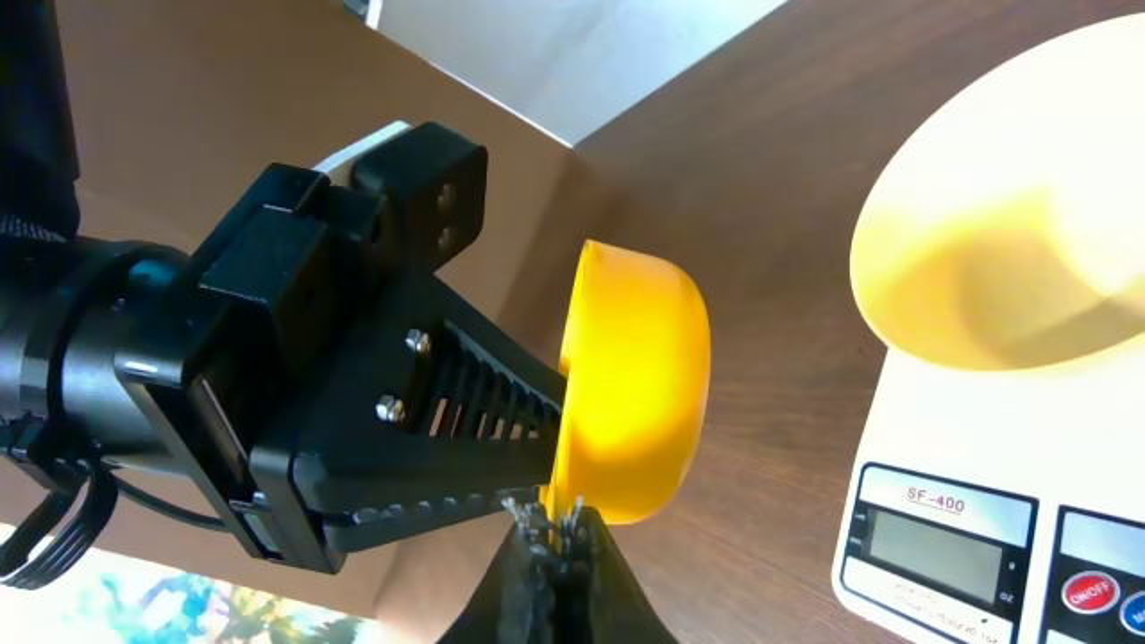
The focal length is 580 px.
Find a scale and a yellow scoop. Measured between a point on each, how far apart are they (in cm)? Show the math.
Scale: at (992, 548), depth ≈ 20.2 cm
Yellow scoop: at (637, 338), depth ≈ 11.6 cm
Gap across the image ≈ 15.5 cm
Depth gap = 20.2 − 11.6 = 8.6 cm
Distance = √(gap across the image² + depth gap²) = √(15.5² + 8.6²) = 17.7 cm
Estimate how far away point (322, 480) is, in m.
0.12
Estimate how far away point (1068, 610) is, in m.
0.18
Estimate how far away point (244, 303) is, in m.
0.11
